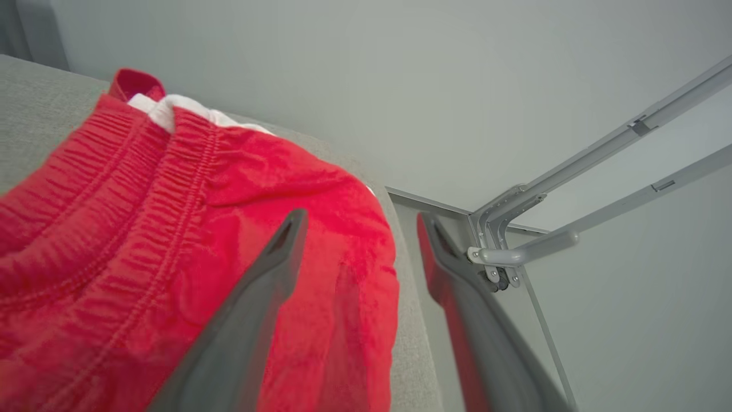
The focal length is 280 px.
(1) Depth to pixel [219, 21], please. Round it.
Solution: 0.38 m.
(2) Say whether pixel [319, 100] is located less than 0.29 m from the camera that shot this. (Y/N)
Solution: N.
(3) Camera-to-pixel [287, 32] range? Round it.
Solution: 0.41 m.
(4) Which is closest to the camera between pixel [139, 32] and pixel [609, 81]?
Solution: Pixel [139, 32].
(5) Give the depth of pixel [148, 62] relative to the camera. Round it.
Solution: 0.41 m.
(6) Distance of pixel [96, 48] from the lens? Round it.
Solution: 0.38 m.
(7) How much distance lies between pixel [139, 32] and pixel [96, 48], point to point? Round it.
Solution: 0.07 m.
